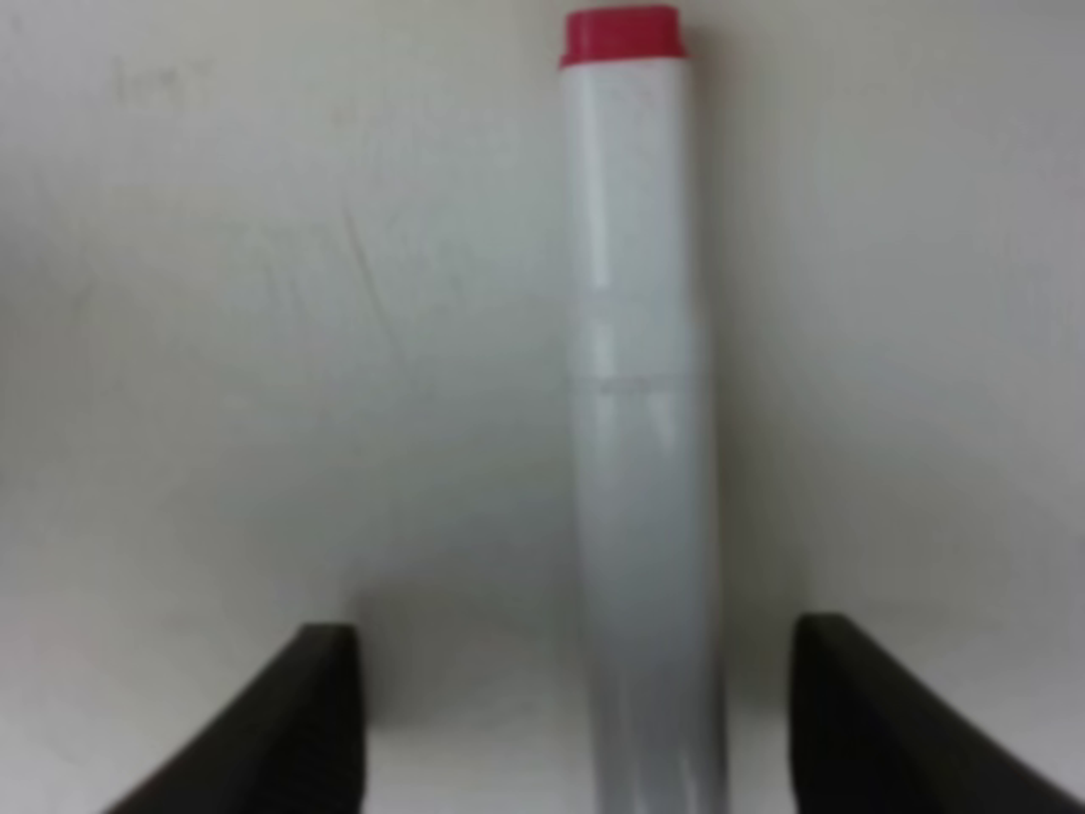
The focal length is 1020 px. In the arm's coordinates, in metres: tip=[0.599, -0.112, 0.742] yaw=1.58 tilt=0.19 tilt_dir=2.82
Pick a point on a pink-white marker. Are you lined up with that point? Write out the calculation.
Pink-white marker: at (641, 409)
Going straight down, the gripper lands at: (577, 662)
Gap right in the image ≈ 0.007 m
Gap up in the image ≈ 0.032 m
Image right, in the arm's axes = (cos(yaw), sin(yaw)) = (cos(1.58), sin(1.58)) = (-0.009, 1.000)
Image up, in the arm's axes = (-sin(yaw), cos(yaw)) = (-1.000, -0.009)
Move = gap right × image right + gap up × image up = 0.007 × (-0.009, 1.000) + 0.032 × (-1.000, -0.009) = (-0.032, 0.007) m
Goal = tip + move = (0.599, -0.112) + (-0.032, 0.007) = (0.567, -0.105) m
Distance to move = √((-0.032)² + 0.007²) = 0.033 m
Lined up (within 0.02 m)? 0.033 ≥ 0.02, so no
